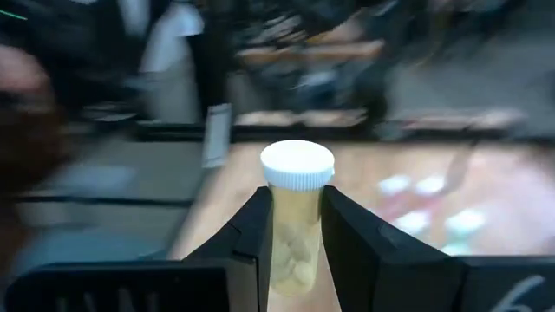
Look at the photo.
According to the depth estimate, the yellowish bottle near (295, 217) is 106 mm from the camera.
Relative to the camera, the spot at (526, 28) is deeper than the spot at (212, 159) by 2945 mm.
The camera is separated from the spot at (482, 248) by 422 mm.
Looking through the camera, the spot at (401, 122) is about 739 mm away.
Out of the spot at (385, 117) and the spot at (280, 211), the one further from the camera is the spot at (385, 117).
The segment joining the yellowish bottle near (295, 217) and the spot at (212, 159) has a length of 569 mm.
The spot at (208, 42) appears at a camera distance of 604 mm.
